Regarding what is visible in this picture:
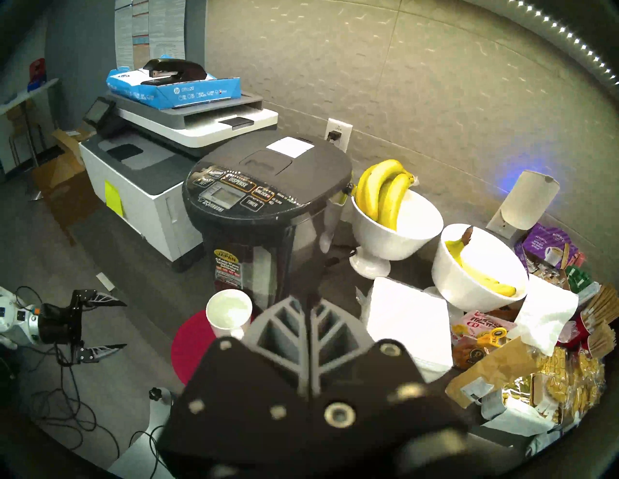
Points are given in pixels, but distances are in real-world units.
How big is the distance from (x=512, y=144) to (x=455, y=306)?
404 millimetres

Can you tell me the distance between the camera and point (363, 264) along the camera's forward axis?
63.9cm

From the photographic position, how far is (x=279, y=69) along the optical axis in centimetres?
64.2

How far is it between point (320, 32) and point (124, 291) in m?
0.789

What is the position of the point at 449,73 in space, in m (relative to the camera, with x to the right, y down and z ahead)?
(0.316, -0.356, 0.453)

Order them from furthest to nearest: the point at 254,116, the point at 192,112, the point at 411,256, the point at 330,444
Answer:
the point at 411,256 > the point at 254,116 > the point at 192,112 > the point at 330,444

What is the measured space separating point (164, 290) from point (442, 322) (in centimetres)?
61.1

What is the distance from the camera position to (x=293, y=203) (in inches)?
10.80

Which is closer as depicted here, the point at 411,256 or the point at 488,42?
the point at 488,42

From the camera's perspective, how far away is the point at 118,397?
91.3cm

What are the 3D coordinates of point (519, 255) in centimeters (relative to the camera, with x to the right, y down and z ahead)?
(54.0, 5.4, 51.9)

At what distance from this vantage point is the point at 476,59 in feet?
1.335

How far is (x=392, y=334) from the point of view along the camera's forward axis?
420mm

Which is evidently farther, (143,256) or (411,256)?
(411,256)

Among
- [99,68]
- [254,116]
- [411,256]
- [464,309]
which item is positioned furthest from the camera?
[99,68]

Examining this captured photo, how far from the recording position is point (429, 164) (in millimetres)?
585

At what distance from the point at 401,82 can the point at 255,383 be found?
25.63 inches

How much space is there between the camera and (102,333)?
1126 mm

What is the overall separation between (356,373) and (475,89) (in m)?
0.632

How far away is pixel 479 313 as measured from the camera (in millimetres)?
428

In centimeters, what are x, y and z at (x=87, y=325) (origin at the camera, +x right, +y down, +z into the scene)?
(-127.7, 53.1, 113.5)

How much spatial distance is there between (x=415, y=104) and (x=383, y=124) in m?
0.092

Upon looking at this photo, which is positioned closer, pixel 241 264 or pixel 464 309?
pixel 241 264
